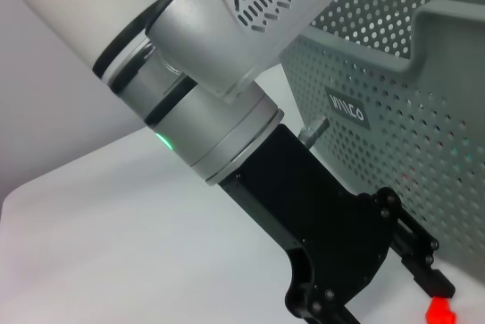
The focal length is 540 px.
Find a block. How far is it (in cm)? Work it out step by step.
Position in the image: (439, 317)
Edges: (425, 316), (455, 316)
Size in pixels = 455 - 425 = 30 px
Actual size: about 1.7 cm
Distance from the camera = focal length * actual size / size in pixels = 540 * 1.7 / 30 = 30.6 cm
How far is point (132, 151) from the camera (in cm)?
67.1
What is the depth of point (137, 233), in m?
0.517
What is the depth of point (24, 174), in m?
0.716
